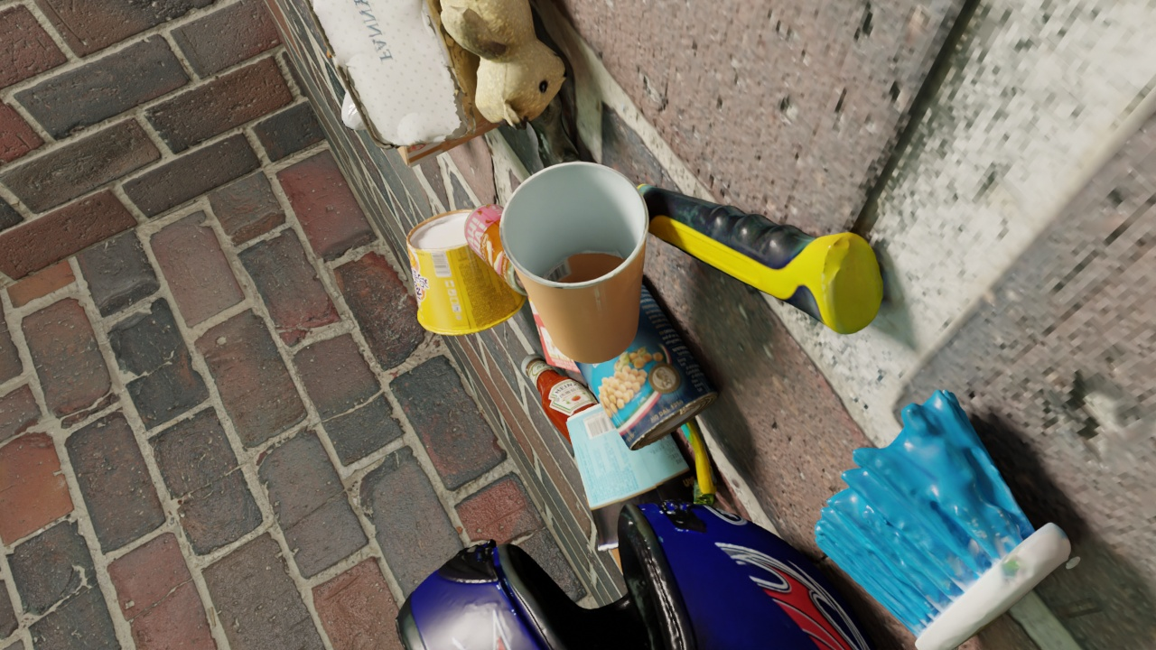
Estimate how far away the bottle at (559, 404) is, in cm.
101.6
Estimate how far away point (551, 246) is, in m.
0.446
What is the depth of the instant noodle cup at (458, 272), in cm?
100.4
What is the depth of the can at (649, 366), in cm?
59.2
